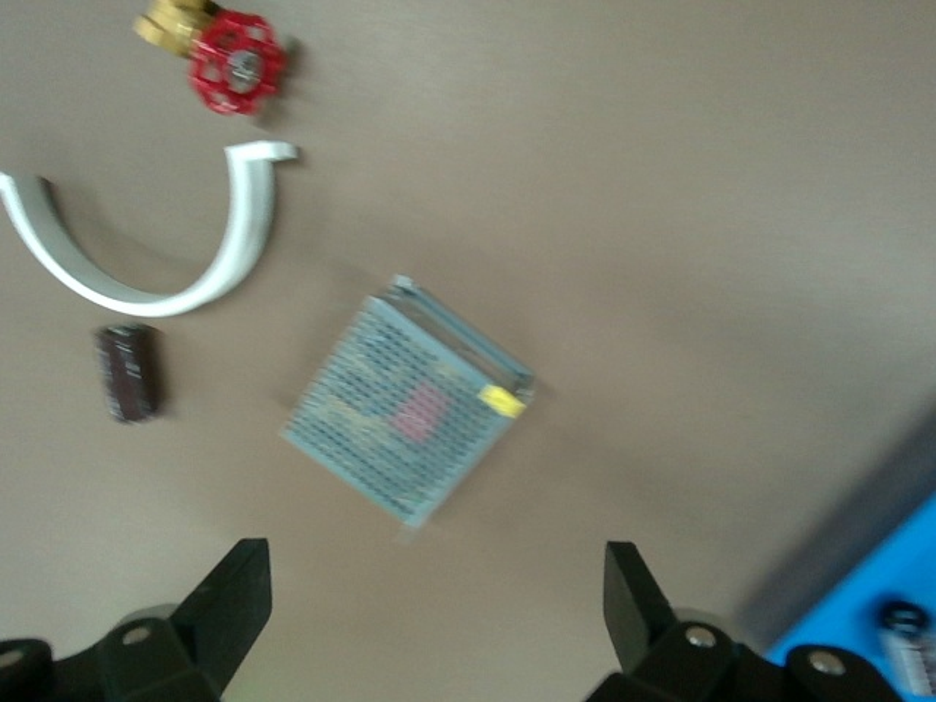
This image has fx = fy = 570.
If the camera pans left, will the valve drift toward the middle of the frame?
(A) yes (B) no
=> (A)
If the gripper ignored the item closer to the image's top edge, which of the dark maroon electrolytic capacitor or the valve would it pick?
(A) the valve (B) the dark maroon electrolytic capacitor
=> (B)
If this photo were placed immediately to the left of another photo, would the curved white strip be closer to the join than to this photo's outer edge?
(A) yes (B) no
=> (B)
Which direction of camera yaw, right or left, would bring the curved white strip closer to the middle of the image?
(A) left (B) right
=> (A)
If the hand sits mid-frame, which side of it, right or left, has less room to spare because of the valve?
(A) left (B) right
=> (A)
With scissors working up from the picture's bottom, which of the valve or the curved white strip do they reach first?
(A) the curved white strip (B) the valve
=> (A)
